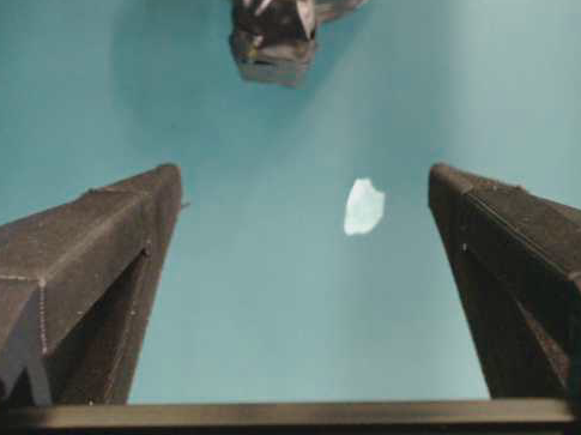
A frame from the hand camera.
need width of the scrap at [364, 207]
It measures about 1.3cm.
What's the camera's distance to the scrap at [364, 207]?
About 25.3cm.
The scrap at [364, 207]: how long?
Roughly 1.9cm at its longest.
